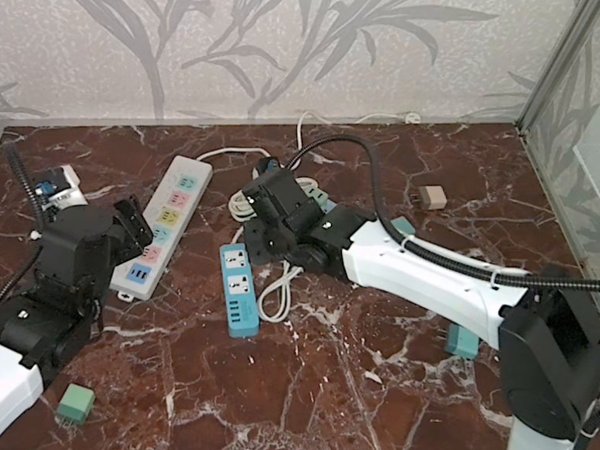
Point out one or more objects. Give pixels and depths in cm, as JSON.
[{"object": "pink adapter", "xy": [434, 198], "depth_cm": 109.1}]
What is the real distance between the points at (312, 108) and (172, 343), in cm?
60.1
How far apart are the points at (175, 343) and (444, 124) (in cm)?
76.0
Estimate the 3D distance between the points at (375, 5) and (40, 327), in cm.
84.0
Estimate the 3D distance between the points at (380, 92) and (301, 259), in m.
0.687
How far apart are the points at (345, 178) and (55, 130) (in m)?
0.634
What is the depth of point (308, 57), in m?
1.170
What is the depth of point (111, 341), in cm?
93.7
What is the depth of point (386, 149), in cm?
121.8
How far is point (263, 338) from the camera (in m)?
0.937
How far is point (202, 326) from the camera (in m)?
0.951
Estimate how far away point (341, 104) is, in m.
1.262
